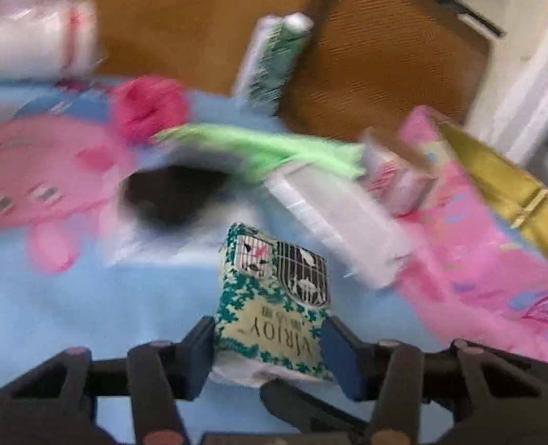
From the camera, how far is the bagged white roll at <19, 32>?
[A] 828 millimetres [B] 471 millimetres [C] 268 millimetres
[C] 268 millimetres
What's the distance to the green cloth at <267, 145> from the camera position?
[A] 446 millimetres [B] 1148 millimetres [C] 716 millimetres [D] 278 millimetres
[D] 278 millimetres
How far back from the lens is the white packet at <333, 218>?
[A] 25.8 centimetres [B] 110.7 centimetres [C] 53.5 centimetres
[A] 25.8 centimetres
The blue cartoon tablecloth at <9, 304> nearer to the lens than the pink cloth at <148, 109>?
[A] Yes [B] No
[A] Yes
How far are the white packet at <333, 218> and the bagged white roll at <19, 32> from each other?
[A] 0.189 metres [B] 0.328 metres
[B] 0.328 metres
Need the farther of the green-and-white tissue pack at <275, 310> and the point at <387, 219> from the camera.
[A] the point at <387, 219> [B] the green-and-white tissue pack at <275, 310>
[A] the point at <387, 219>
